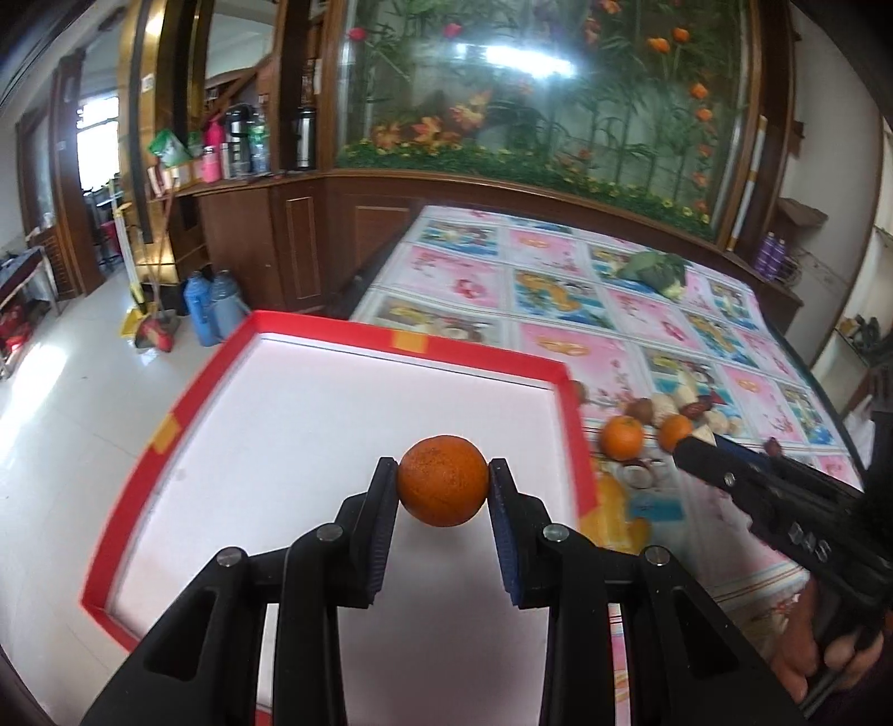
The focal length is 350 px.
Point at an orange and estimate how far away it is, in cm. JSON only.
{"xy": [441, 474], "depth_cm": 10.8}
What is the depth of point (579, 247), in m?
0.551
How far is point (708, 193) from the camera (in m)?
1.036
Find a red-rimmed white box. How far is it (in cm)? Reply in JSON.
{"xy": [283, 427], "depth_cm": 20.7}
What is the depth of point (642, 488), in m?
0.212
